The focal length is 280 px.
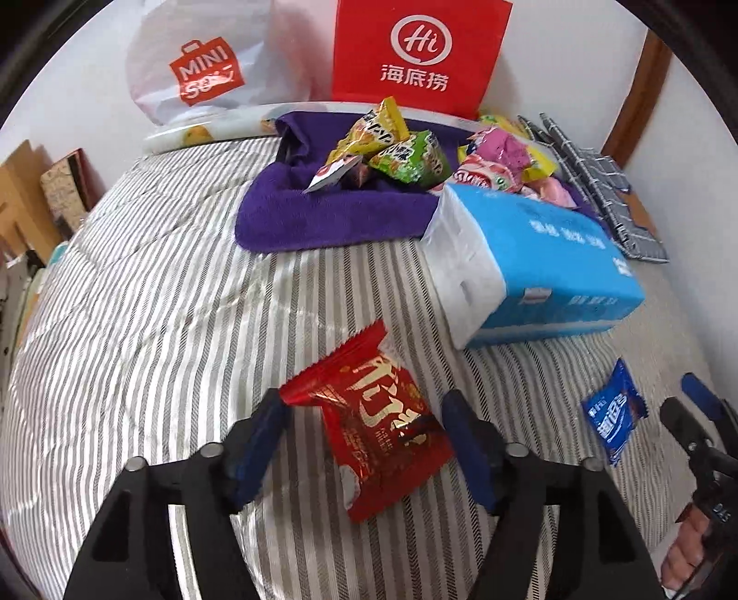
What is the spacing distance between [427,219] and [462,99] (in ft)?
1.010

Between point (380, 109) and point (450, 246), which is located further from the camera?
point (380, 109)

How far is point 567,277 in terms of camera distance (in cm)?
11.5

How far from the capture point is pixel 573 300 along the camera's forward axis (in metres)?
0.119

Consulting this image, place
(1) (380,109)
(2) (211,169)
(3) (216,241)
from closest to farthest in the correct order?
(3) (216,241), (1) (380,109), (2) (211,169)

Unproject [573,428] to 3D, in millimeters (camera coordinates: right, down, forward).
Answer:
(128, 66, 130)

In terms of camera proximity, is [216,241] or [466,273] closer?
[466,273]

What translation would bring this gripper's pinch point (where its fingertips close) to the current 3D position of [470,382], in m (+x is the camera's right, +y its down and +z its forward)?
(0.056, -0.003, 0.008)

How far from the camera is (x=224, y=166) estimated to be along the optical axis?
0.245 m

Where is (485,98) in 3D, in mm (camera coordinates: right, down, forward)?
(234, -429, 382)

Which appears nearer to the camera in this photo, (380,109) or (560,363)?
(560,363)

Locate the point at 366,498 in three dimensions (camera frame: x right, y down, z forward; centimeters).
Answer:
(0.1, 6.9, 9.5)

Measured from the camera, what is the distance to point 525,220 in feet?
0.433

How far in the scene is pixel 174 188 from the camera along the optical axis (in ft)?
0.721

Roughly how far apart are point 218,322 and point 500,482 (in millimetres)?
150

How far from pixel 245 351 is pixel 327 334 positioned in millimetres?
44

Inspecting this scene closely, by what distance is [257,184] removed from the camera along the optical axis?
0.161 metres

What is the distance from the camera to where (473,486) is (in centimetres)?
7.2

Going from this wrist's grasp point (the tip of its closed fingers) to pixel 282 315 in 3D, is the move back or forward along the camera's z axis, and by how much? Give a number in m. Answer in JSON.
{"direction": "forward", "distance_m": 0.021}

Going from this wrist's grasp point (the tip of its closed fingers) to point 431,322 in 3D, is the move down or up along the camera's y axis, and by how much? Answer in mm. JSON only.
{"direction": "up", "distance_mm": 34}

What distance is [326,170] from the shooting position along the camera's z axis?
14.8 centimetres

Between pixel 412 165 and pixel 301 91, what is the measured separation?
25.3 centimetres

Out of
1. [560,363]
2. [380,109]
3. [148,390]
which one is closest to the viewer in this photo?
[148,390]

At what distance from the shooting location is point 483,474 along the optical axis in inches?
2.68

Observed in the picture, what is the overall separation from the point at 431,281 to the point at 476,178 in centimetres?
11.9

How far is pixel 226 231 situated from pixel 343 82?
0.966 feet

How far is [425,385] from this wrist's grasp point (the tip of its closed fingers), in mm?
31
